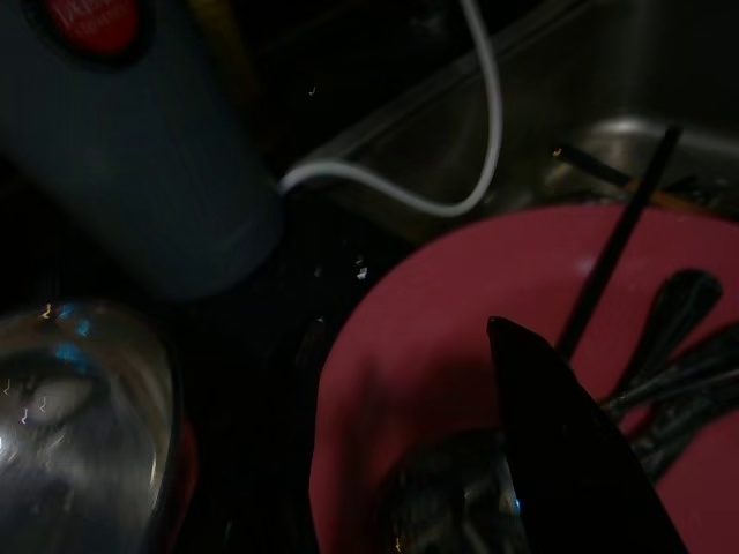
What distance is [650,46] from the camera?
1.864ft

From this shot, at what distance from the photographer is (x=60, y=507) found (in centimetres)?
17.1

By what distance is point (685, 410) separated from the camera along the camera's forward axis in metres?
0.16

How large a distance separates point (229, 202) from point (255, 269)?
0.05 meters

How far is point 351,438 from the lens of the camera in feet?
0.63

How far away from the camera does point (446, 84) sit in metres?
0.48

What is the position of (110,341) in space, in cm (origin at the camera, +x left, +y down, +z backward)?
(10.5, 2.6, -18.9)

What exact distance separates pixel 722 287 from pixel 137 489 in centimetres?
23.9

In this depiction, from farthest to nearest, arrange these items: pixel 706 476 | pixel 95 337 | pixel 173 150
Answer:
1. pixel 173 150
2. pixel 95 337
3. pixel 706 476

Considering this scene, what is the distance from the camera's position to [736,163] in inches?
21.91

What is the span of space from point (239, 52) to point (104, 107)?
0.690 ft

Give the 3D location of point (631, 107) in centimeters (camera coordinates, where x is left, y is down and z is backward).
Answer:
(-35.5, -22.9, -61.4)

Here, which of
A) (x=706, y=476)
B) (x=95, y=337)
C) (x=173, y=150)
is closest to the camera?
(x=706, y=476)

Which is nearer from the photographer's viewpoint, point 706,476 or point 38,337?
point 706,476

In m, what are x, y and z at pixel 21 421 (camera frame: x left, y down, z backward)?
(0.145, 0.060, -0.192)

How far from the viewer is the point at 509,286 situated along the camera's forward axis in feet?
0.74

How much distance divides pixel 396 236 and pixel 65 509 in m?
0.22

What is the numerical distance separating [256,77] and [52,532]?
357mm

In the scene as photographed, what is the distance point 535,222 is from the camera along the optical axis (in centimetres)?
23.9

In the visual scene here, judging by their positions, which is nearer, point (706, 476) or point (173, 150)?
point (706, 476)

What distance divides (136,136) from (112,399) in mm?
123

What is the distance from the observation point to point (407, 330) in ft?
0.73
